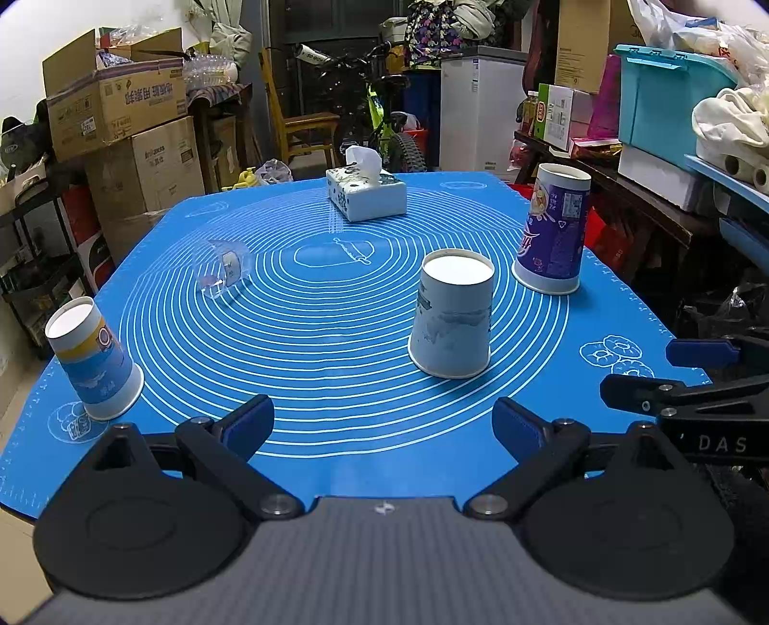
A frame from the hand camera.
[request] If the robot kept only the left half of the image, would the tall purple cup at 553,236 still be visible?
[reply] no
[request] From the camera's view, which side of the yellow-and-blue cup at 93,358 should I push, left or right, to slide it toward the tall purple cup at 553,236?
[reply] left
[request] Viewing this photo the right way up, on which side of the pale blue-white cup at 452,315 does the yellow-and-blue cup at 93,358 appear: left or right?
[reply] left
